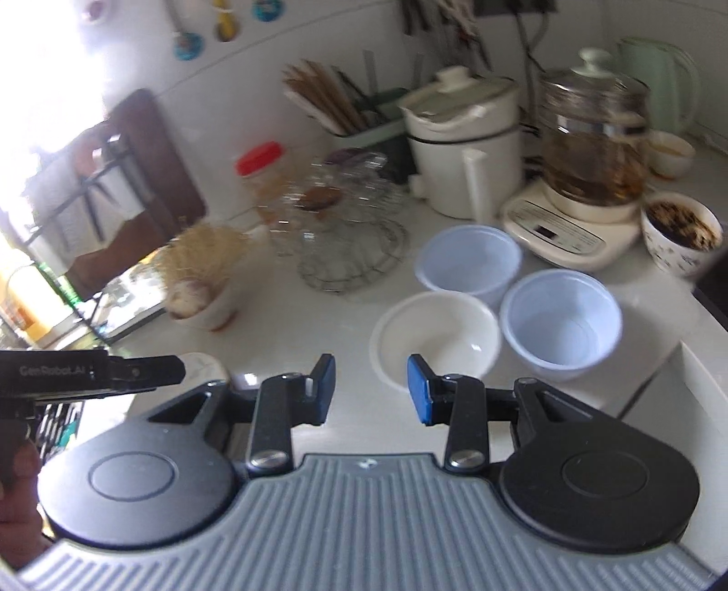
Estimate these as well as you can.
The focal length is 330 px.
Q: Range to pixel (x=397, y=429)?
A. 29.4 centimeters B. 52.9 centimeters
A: A
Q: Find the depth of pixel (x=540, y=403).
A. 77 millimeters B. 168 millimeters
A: A
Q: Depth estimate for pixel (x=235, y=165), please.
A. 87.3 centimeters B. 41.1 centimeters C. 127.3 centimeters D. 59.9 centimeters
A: D
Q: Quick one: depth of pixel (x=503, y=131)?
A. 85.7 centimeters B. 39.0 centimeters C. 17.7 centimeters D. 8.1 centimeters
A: B
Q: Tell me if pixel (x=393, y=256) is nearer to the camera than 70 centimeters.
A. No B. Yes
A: B
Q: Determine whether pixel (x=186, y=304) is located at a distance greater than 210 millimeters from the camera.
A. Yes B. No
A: A
